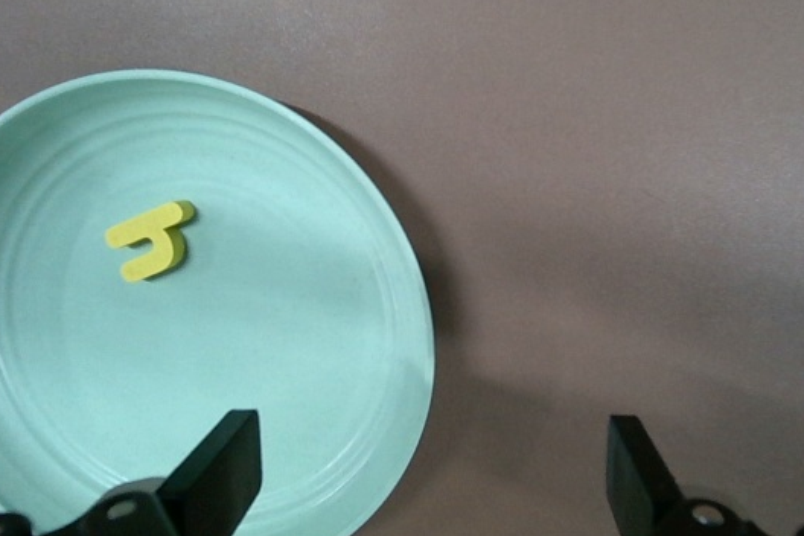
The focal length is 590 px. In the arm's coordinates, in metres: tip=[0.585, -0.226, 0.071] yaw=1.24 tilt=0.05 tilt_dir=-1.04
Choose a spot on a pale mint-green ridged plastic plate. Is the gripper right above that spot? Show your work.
Pale mint-green ridged plastic plate: at (293, 312)
Where the gripper would land: (453, 348)
Error right in the picture: about -0.064 m
Error up in the picture: about 0.017 m
Picture right, in the arm's axes = (cos(yaw), sin(yaw)) = (cos(1.24), sin(1.24)) = (0.325, 0.946)
Picture up, in the arm's axes = (-sin(yaw), cos(yaw)) = (-0.946, 0.325)
Move = error right * picture right + error up * picture up = -0.064 * (0.325, 0.946) + 0.017 * (-0.946, 0.325) = (-0.037, -0.055) m
Target = tip + move = (0.585, -0.226) + (-0.037, -0.055) = (0.548, -0.281) m
Distance to move = sqrt((-0.037)^2 + (-0.055)^2) = 0.066 m
Lined up (within 0.02 m)? 0.066 >= 0.02, so no
